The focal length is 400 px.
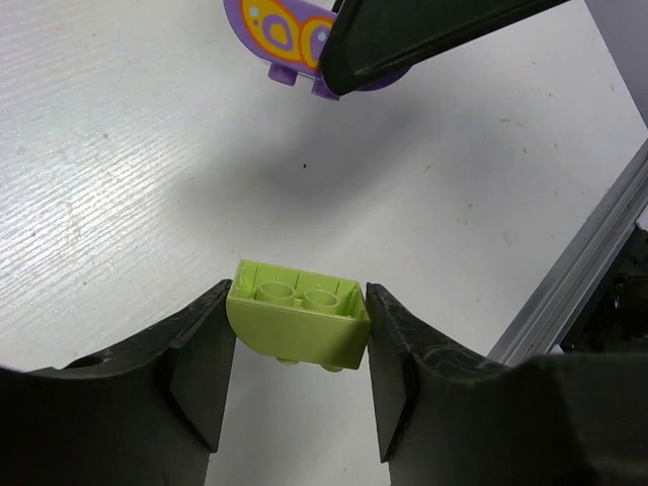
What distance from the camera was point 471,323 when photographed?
33.0cm

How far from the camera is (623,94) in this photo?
484mm

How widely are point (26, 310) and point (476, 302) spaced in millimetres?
314

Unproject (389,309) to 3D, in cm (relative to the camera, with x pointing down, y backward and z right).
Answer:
(1.8, -11.2, 2.0)

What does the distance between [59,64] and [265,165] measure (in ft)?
0.41

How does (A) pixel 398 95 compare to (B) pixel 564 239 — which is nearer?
(A) pixel 398 95

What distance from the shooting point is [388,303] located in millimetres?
118

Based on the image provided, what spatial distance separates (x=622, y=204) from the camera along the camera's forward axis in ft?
1.48

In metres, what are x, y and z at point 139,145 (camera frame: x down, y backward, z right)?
(-0.059, -0.229, -0.103)

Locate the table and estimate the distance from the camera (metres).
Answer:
(111, 171), 0.221 metres

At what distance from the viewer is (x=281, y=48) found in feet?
0.40

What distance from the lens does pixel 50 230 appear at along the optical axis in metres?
0.20

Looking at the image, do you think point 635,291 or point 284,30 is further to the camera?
point 635,291

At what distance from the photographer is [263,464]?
0.24 metres

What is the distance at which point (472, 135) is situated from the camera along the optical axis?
0.36 metres

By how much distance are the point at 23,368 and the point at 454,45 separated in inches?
9.19

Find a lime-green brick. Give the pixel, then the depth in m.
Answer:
(301, 325), 0.126 m

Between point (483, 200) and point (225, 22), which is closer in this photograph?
point (225, 22)

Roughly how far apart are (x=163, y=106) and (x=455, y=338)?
27.2 centimetres
